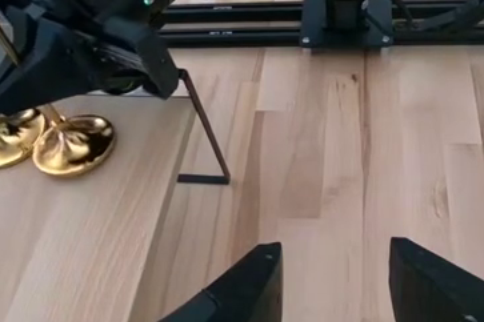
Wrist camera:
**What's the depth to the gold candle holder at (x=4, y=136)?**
About 0.358 m from the camera.

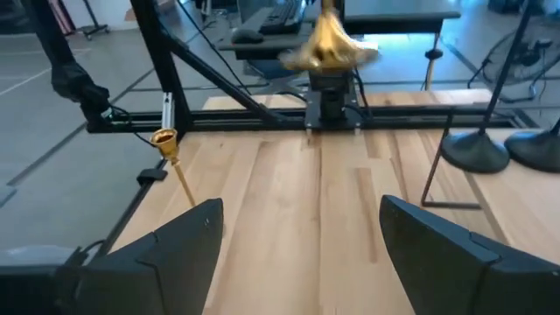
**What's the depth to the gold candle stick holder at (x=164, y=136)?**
About 0.349 m from the camera.

